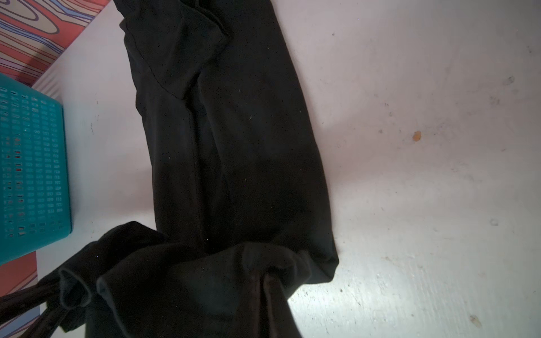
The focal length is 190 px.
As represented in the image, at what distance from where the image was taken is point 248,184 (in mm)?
215

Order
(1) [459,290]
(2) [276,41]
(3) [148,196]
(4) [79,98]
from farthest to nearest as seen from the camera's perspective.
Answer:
(4) [79,98], (3) [148,196], (2) [276,41], (1) [459,290]

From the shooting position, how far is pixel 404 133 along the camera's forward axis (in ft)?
0.534

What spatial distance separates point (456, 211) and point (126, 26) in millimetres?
446

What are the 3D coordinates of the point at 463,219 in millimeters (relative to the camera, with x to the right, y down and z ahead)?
(156, 37, 146)

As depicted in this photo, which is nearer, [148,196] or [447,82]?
[447,82]

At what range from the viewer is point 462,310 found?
0.145 metres

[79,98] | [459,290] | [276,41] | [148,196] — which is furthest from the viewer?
[79,98]

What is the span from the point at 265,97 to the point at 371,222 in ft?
0.511

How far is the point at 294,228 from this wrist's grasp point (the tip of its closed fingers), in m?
0.099

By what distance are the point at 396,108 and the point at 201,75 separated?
21.0 centimetres

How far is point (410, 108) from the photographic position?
0.530ft

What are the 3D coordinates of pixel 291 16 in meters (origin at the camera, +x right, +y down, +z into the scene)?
(0.034, -0.157, 0.209)

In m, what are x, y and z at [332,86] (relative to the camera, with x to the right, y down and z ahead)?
(0.072, -0.077, 0.189)

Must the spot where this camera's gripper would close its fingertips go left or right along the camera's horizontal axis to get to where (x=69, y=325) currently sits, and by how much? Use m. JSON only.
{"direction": "left", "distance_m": 0.163}

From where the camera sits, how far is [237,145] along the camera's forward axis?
0.725 feet

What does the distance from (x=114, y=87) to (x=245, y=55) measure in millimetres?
282

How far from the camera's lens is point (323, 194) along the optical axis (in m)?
0.184

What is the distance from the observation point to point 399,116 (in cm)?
16.4

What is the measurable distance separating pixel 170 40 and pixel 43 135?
13.94 inches

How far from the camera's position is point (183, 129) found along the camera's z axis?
0.253 metres

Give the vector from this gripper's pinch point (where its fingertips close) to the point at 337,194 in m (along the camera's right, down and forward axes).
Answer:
(0.076, -0.027, 0.090)

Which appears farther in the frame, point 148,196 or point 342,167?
point 148,196

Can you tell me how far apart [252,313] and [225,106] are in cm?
20.4

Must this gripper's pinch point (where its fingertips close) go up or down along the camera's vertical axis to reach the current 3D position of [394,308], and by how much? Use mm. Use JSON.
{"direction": "down", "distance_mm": 62}

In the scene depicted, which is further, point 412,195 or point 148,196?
point 148,196

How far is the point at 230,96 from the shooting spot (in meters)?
0.226
